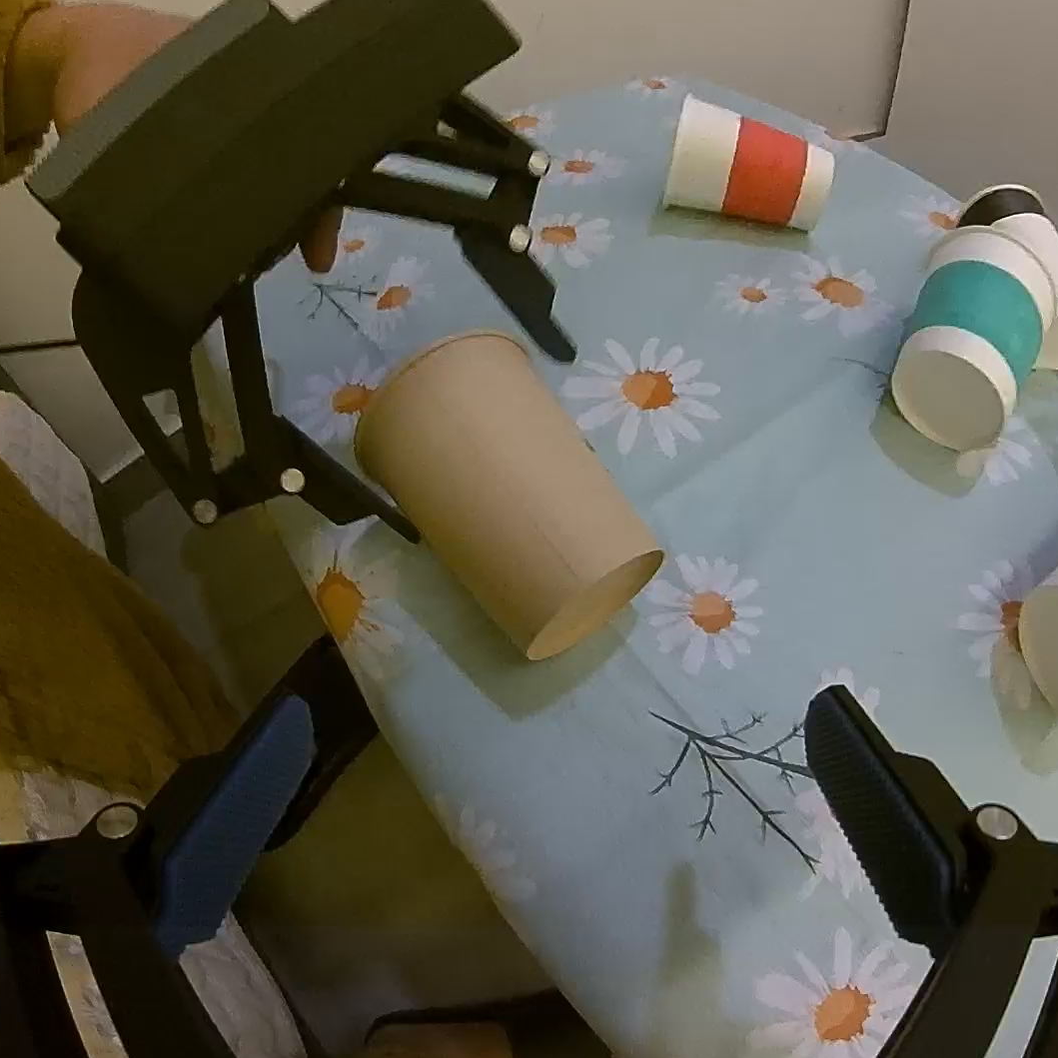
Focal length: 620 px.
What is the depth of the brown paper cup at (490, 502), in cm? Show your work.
Physical size ≈ 5.5 cm
Opposite edges: (435, 551), (576, 429)
Size in the image = √((576 - 435)² + (551 - 429)²) = 186 px
Depth = focal length × physical size / size in the image = 620 × 5.5 / 186 = 18.3 cm
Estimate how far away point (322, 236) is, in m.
0.168
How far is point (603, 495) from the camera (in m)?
0.170
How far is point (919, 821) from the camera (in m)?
0.067
